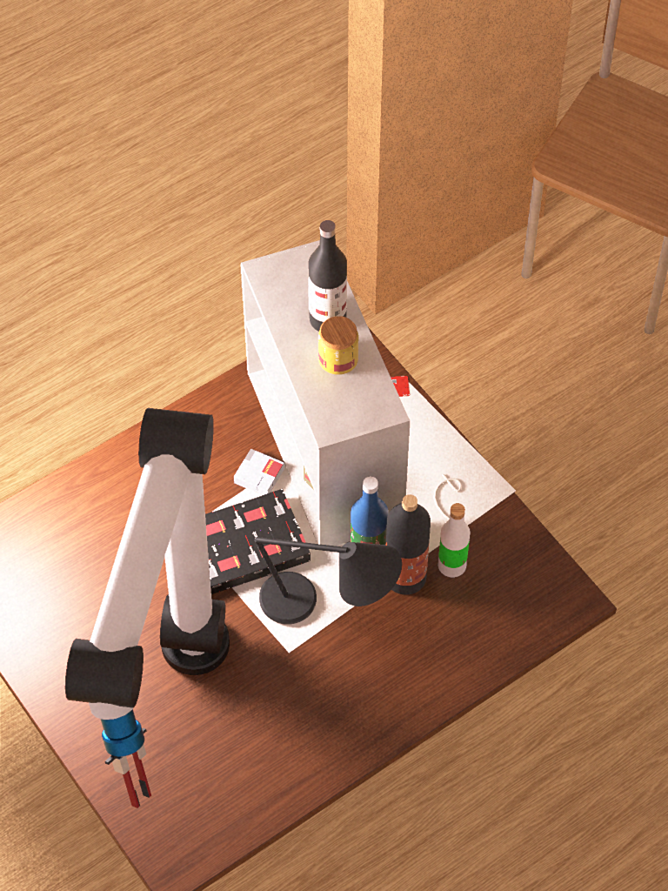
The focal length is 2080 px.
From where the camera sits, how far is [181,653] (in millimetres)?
4231

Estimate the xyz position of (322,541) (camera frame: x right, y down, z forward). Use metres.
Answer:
(-0.025, 0.202, 4.368)

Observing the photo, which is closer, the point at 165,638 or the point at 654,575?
the point at 165,638

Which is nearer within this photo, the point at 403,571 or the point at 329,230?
the point at 329,230

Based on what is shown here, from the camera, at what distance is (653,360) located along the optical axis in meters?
5.670

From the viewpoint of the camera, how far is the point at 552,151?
546.7 cm

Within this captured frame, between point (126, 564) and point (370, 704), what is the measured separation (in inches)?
31.80

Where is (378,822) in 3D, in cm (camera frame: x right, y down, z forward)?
(10.7, 90.1, 496.0)

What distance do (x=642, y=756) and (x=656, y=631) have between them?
0.346 meters

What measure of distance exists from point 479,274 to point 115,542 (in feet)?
5.906

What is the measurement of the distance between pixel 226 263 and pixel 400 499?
5.555ft

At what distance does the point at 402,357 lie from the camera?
567.6 cm

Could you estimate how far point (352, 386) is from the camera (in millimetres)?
4129

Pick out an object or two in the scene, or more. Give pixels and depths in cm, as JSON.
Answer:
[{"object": "bottle", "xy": [327, 278], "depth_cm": 404.2}]

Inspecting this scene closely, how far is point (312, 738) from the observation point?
416.9 cm

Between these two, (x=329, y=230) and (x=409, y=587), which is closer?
(x=329, y=230)

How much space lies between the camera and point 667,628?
17.175ft

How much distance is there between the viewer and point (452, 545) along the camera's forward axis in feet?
13.940
